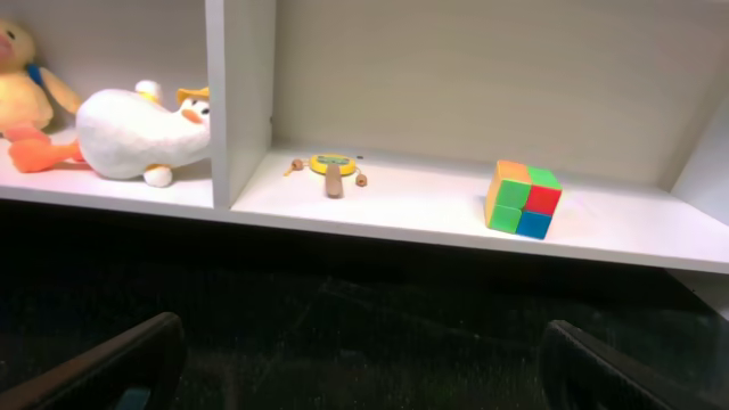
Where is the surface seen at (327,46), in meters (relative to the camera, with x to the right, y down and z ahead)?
(-0.043, -0.200, 0.458)

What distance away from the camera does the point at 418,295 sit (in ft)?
1.34

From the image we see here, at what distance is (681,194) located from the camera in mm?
518

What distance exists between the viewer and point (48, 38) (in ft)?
1.42

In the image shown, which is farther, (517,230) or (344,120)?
(344,120)

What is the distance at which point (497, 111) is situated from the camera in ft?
1.62

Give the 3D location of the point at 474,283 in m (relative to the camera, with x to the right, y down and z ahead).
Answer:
(0.132, 0.088, 0.441)

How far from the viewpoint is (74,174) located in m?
0.33

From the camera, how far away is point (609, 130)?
1.653 ft

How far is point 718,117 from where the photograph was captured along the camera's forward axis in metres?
0.48

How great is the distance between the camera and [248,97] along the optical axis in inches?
13.87

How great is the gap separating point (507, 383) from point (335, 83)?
15.11 inches

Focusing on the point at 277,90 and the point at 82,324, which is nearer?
the point at 82,324

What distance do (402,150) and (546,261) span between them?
24.5 cm

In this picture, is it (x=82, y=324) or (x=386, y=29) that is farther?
(x=386, y=29)

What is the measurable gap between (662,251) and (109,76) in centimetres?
63.8

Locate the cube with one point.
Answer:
(523, 198)

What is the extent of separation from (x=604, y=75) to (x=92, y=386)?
22.72 inches
